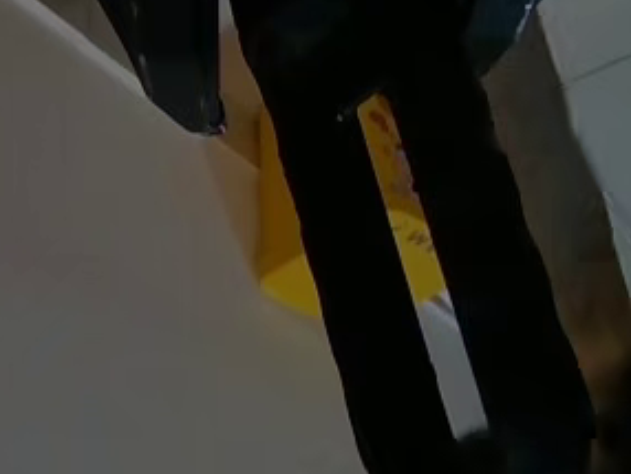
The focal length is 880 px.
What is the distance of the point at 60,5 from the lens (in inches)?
32.85

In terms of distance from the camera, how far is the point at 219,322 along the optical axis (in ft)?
2.95

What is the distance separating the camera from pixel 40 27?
0.81 m

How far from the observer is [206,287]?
903mm
